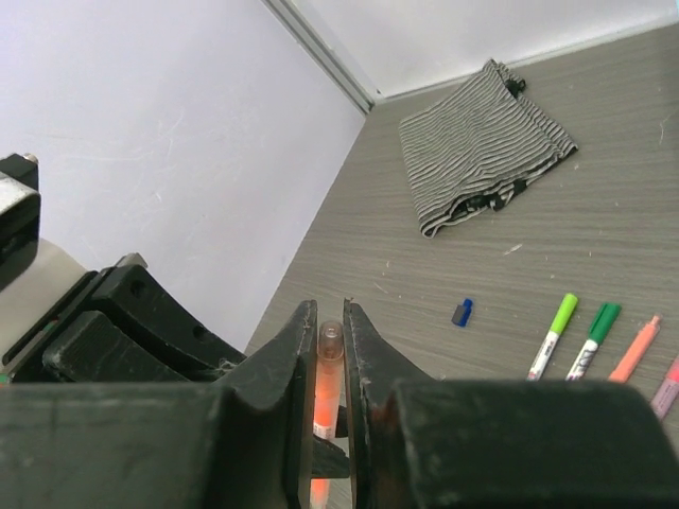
Relative to the orange pen located at 642,341, does the gripper go toward or away from it when sliding slightly left in the camera's view?
Answer:
away from
With columns numbered from the left edge, is the column shift that would bring the pink pen located at 668,391 to the centre positive or negative?
Answer:
negative
